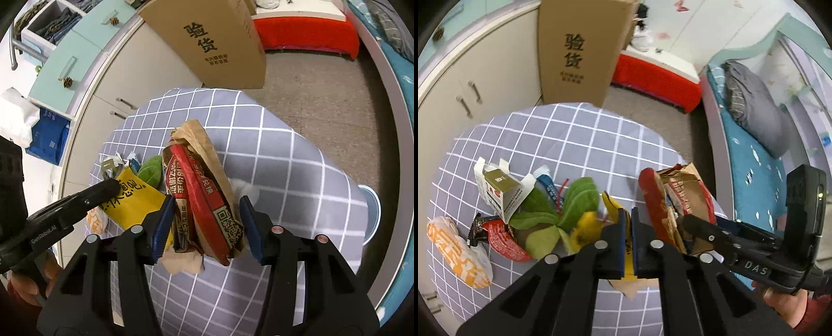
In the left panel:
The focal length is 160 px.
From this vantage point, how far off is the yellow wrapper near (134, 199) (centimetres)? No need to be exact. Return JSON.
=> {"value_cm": 15}
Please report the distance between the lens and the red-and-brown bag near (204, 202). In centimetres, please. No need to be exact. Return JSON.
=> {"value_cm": 10}
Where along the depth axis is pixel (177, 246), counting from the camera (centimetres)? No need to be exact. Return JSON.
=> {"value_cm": 11}
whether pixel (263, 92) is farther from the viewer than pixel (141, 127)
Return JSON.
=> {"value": true}
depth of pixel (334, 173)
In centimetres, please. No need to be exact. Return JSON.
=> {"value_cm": 13}
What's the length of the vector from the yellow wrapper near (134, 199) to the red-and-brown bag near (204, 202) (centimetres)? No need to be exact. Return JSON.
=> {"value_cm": 9}
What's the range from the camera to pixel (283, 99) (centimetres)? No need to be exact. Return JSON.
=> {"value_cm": 88}
